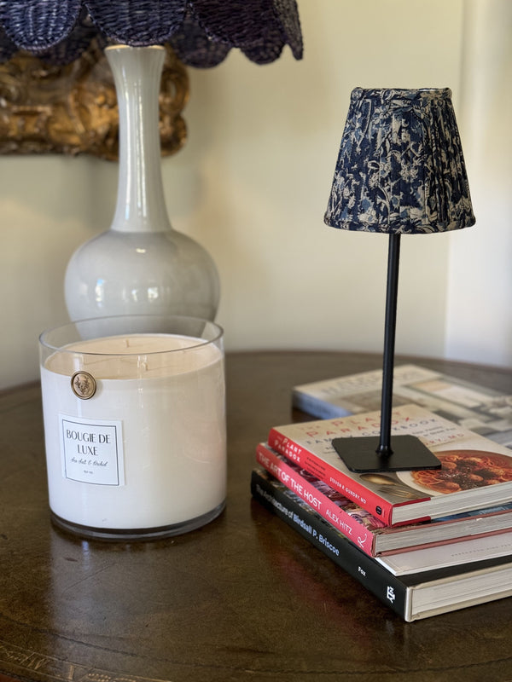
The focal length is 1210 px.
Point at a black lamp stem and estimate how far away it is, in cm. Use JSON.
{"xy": [389, 342], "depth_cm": 113.9}
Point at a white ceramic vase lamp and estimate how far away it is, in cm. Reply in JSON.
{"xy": [139, 219], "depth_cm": 139.8}
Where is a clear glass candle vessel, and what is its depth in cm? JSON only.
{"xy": [135, 424], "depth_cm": 111.2}
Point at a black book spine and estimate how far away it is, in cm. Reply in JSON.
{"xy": [331, 542], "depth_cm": 109.9}
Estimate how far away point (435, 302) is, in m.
1.830
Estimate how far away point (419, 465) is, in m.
1.117
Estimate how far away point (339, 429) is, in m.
1.231
